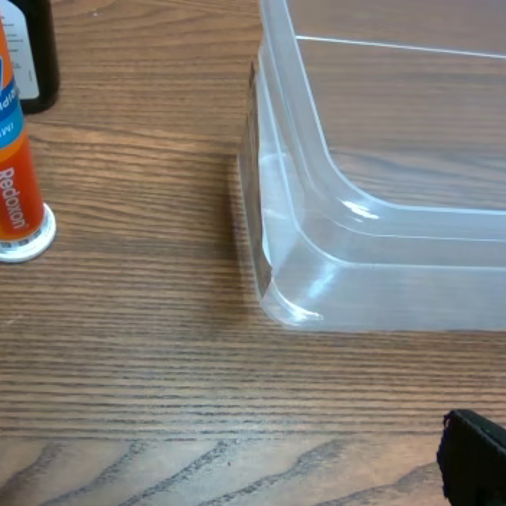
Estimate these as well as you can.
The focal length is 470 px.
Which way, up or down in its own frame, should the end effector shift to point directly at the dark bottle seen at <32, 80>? Up
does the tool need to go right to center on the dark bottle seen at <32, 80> No
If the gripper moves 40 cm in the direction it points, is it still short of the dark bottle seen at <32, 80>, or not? No
